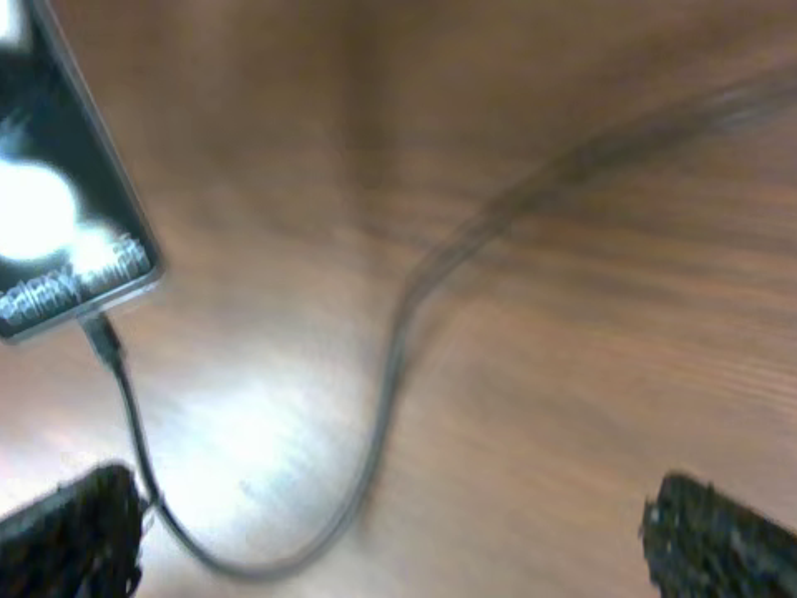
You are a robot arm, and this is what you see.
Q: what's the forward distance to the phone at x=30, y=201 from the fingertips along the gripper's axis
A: approximately 12.1 centimeters
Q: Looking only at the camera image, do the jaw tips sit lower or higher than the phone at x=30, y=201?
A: lower
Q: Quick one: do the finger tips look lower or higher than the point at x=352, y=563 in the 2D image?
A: higher
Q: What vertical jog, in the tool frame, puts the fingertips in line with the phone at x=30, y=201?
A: 2.1 centimeters up
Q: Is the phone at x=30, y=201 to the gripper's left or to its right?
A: left
